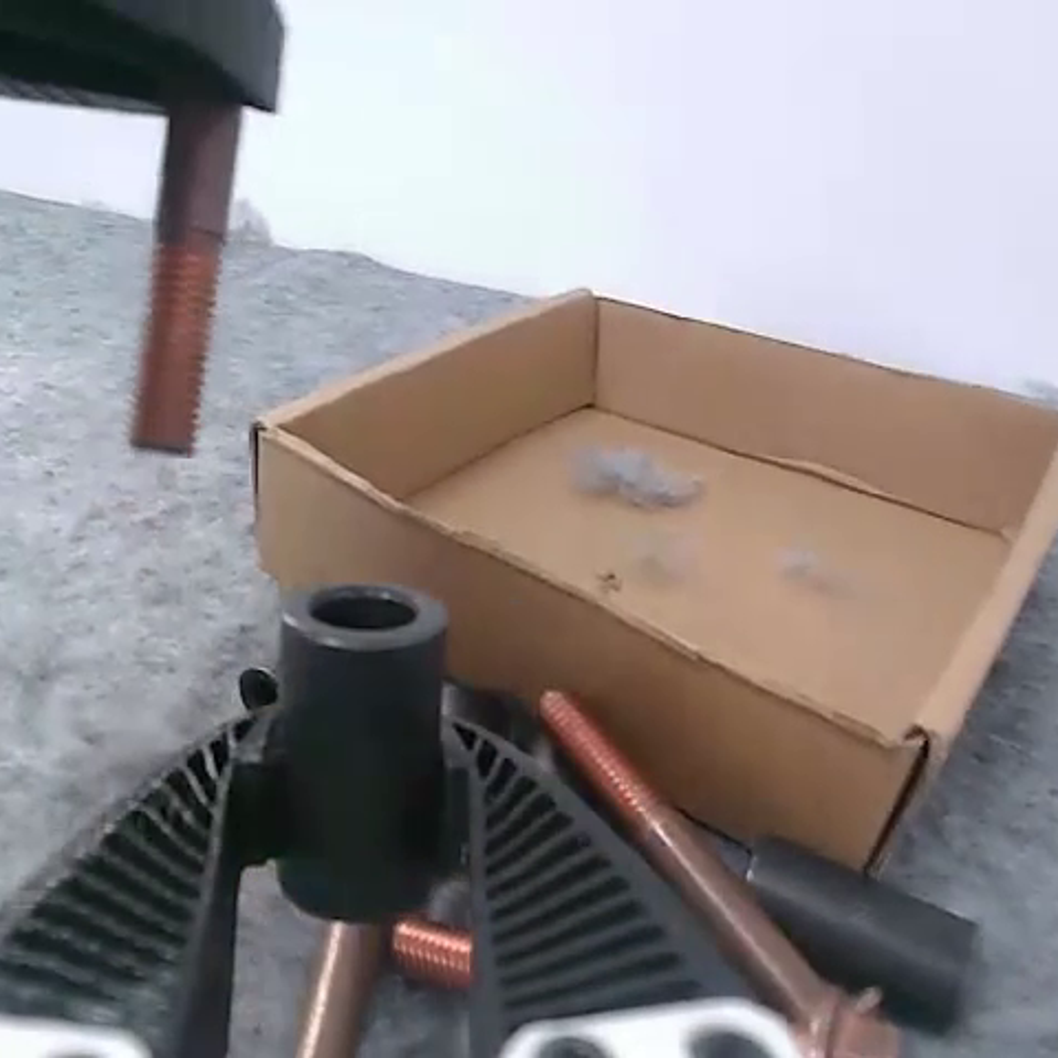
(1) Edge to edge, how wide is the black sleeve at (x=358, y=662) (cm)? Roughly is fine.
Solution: 2 cm
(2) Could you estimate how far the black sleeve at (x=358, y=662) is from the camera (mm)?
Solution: 103 mm
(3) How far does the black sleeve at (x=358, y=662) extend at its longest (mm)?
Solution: 37 mm
